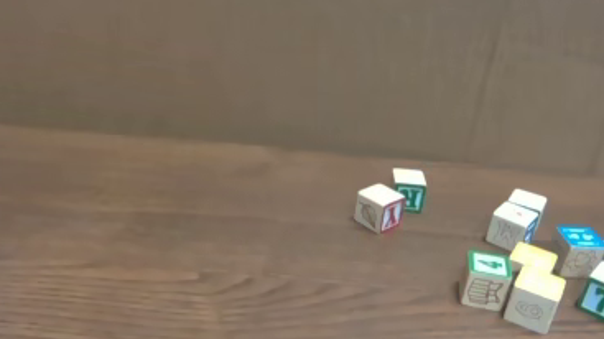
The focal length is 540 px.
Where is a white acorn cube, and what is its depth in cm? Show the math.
Pixel: (379, 201)
Edge pixels: (358, 198), (400, 219)
Size in pixels = sqrt((400 - 358)**2 + (219 - 198)**2) = 47 px
Actual size ~ 4.2 cm
Depth = focal length * actual size / size in pixels = 540 * 4.2 / 47 = 48.3 cm
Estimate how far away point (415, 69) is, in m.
0.574
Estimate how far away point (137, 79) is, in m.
0.608
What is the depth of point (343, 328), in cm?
36.2
